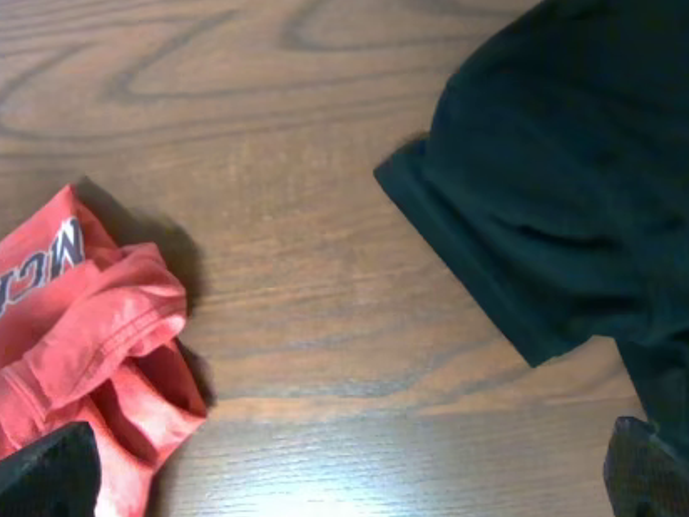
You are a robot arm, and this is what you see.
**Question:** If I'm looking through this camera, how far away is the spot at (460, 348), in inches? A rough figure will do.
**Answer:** I'd say 13in.

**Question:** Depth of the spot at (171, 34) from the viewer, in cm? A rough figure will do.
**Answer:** Around 39cm.

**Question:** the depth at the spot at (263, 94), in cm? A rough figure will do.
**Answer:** 37cm or so.

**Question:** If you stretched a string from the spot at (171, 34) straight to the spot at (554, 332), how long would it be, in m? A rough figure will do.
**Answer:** It's about 0.33m.

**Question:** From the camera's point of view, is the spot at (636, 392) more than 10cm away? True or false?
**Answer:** True.

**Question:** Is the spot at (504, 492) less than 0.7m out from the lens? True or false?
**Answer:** True.

